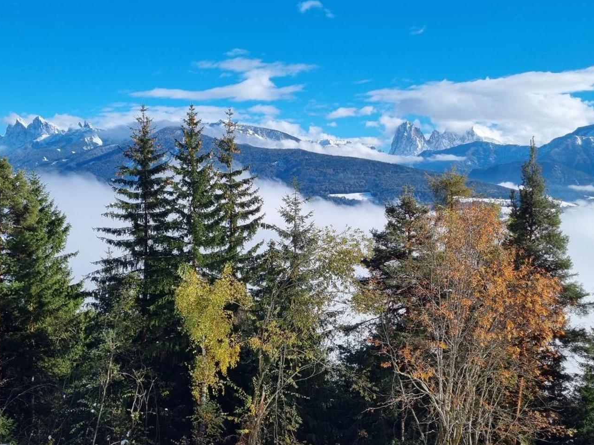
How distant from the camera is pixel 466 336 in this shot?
1548 cm

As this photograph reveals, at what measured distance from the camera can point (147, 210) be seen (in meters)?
24.8

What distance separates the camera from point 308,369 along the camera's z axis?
25.1 meters

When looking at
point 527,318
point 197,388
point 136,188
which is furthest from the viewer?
point 136,188

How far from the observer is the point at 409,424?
24989 millimetres

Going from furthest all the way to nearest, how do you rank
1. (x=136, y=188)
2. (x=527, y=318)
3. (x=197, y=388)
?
(x=136, y=188)
(x=197, y=388)
(x=527, y=318)

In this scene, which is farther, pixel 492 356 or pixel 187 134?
pixel 187 134

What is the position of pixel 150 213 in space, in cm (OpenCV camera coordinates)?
(-676, -40, 2476)

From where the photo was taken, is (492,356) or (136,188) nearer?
(492,356)

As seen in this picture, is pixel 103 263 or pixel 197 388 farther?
pixel 103 263

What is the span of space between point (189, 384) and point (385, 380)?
9.54 metres

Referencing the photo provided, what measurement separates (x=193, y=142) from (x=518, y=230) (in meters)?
15.0

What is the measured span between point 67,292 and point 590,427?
28.2 metres

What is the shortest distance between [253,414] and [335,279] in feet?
19.9

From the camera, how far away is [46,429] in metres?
28.5

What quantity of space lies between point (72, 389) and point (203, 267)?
9.41 meters

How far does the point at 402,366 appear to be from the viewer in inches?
845

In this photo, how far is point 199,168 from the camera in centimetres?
2426

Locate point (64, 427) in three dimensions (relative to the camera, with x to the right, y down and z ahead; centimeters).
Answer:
(-1248, 1106, 2823)

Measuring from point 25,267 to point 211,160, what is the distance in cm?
1123

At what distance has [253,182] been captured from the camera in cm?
2586

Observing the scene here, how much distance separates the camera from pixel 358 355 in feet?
82.9

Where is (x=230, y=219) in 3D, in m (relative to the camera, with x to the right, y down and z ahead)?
(-3.15, -0.12, 25.31)
